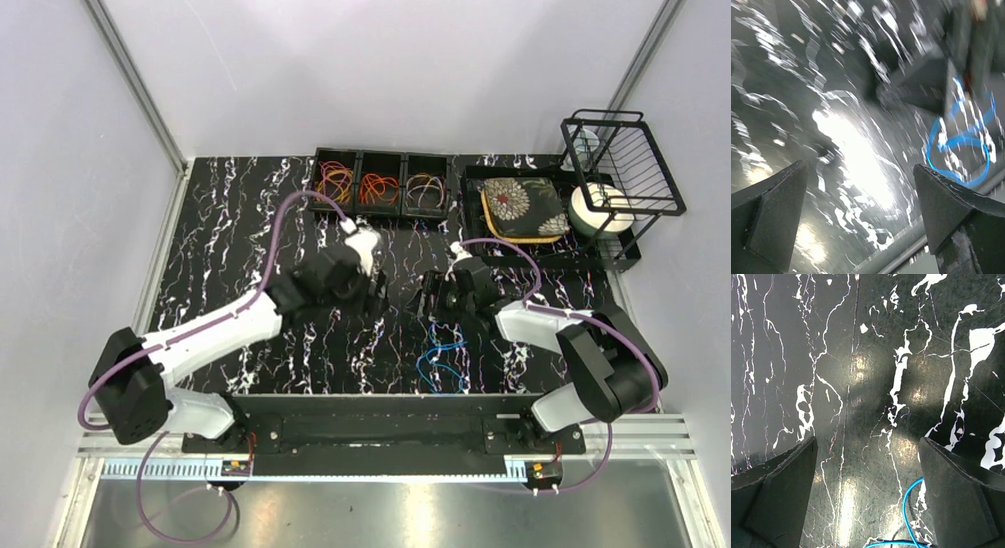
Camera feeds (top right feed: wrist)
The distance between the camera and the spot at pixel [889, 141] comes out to 0.30m.
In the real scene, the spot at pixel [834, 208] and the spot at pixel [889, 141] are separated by 0.11m, point to point.
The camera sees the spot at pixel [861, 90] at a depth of 0.29m.
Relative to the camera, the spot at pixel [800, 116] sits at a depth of 0.27m.
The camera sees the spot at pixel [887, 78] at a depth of 0.30m.
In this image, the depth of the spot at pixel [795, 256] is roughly 0.28m.
